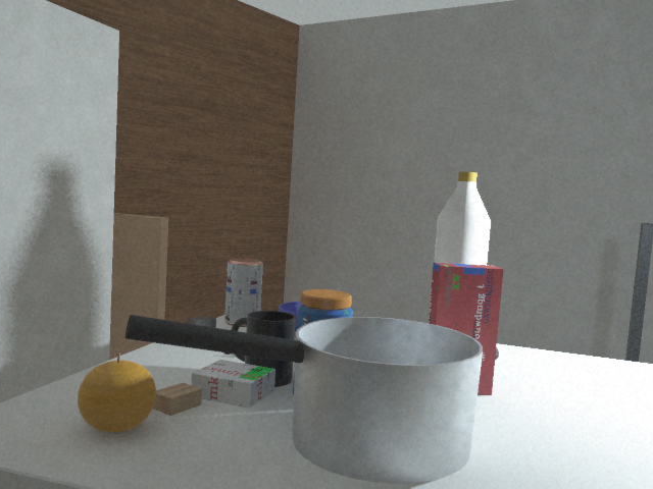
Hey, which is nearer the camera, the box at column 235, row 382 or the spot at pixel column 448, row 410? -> the spot at pixel column 448, row 410
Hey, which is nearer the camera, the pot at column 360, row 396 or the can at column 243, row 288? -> the pot
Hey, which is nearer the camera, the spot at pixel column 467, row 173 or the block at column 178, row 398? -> the block at column 178, row 398
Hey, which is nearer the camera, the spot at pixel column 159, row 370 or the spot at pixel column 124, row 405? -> the spot at pixel column 124, row 405
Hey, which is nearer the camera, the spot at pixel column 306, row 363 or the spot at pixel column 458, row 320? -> the spot at pixel column 306, row 363
